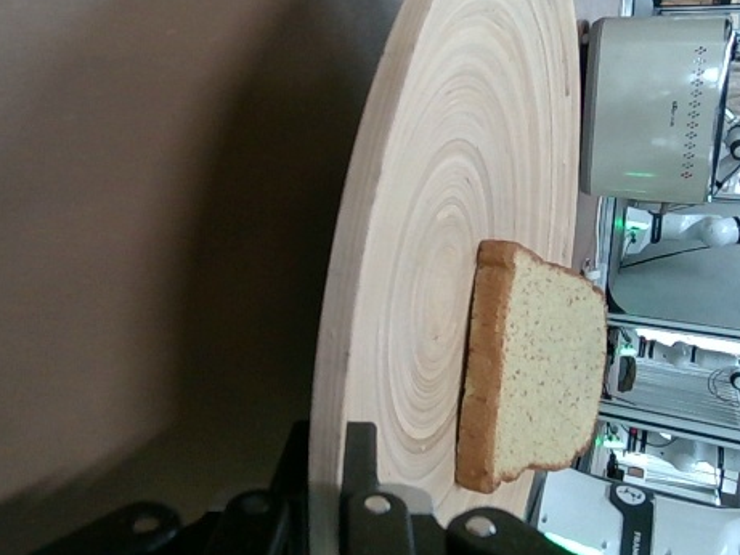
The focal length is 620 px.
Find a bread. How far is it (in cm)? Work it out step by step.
Position in the image: (535, 384)
Edges: (520, 475), (546, 262)
Apparent size = sqrt((546 - 520)^2 + (475 - 262)^2) = 215 px
Physical size ≈ 10.4 cm
Depth = focal length * physical size / apparent size = 620 * 10.4 / 215 = 30.0 cm
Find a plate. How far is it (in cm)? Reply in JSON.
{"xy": [445, 234], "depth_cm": 24.1}
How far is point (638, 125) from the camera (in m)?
0.814
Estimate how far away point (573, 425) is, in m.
0.337
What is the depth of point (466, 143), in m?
0.239
